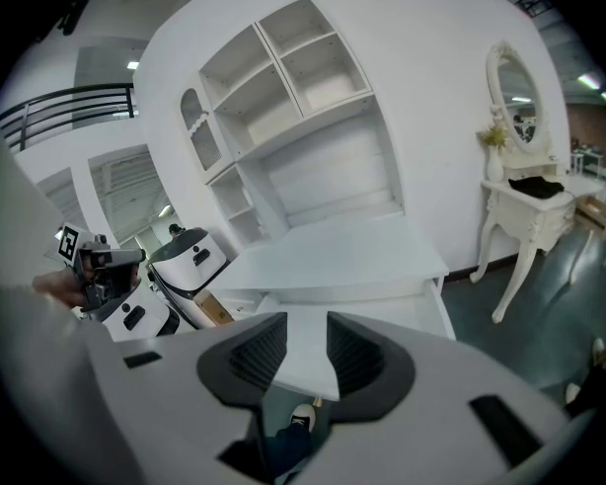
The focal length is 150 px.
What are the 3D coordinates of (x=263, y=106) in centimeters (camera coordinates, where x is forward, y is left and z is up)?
(67.6, 24.1, 80.1)

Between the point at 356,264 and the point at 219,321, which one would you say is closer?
the point at 356,264

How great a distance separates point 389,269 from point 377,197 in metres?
0.539

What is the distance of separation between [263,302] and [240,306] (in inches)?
9.32

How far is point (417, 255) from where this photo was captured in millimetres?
355

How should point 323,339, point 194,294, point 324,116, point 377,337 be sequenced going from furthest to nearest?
point 194,294 > point 324,116 > point 323,339 > point 377,337

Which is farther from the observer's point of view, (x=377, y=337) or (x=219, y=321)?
(x=219, y=321)

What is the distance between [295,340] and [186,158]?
157.6cm

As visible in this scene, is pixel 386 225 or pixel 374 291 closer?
pixel 374 291

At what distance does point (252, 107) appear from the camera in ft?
2.217

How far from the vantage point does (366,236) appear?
1.803ft

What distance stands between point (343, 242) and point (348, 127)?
0.595 metres

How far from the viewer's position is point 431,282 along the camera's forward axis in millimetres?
317

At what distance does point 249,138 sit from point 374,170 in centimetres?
76.4

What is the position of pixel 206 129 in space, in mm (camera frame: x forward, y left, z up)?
(606, 524, 605)

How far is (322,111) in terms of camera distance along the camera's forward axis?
45.1cm

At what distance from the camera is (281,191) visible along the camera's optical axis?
0.938 meters

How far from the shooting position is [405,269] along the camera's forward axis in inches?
13.34

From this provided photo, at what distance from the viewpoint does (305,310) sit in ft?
1.711

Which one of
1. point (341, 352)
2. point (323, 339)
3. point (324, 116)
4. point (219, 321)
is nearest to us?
point (341, 352)

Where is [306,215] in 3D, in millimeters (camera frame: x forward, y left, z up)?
(954, -22, 174)

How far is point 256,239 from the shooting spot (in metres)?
1.072

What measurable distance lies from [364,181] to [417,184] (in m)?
0.299
